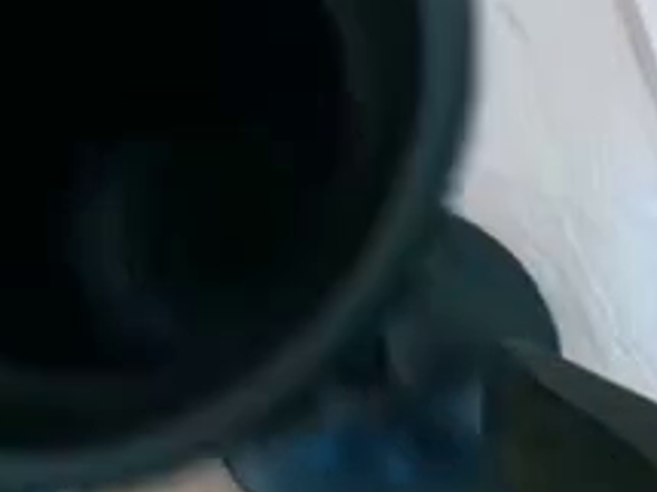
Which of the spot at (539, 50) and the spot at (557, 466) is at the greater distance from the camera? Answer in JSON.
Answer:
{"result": "spot at (539, 50)"}
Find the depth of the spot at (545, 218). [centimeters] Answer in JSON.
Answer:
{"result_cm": 20.1}
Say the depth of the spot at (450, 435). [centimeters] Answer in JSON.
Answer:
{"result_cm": 18.4}
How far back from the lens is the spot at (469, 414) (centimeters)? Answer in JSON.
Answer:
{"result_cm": 18.5}
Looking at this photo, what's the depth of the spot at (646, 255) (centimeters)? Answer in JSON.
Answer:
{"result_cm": 19.7}
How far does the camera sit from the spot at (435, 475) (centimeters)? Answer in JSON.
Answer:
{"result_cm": 18.3}
